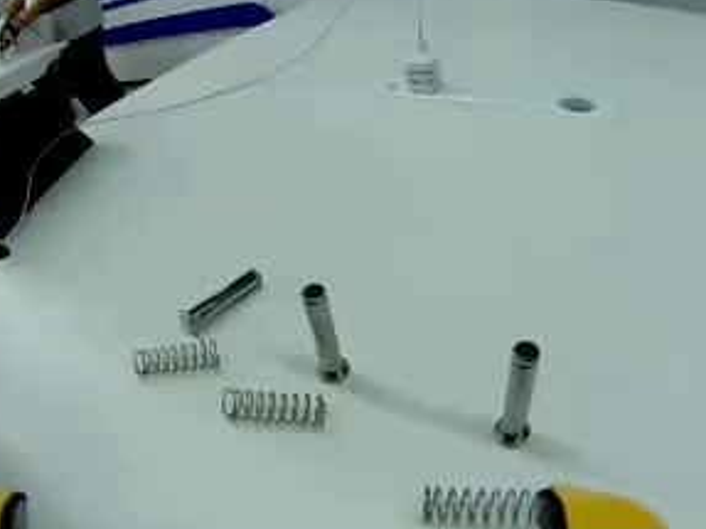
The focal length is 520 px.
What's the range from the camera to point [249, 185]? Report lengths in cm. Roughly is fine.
45
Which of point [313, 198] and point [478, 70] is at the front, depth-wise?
point [313, 198]
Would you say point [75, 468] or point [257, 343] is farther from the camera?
point [257, 343]
